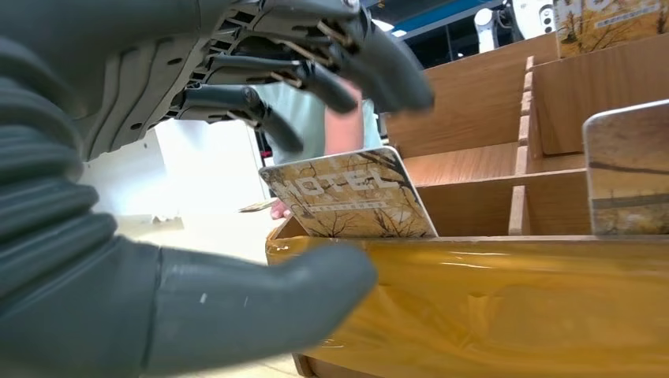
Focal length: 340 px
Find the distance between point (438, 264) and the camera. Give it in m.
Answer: I'd estimate 0.099 m.
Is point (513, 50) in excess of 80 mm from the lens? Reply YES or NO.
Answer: YES.
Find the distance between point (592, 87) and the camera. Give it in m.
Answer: It's roughly 0.160 m from the lens.
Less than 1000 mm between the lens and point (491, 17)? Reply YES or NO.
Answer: NO.
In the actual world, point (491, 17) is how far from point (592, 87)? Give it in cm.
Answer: 190.6 cm
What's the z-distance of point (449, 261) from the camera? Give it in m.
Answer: Looks like 0.097 m.
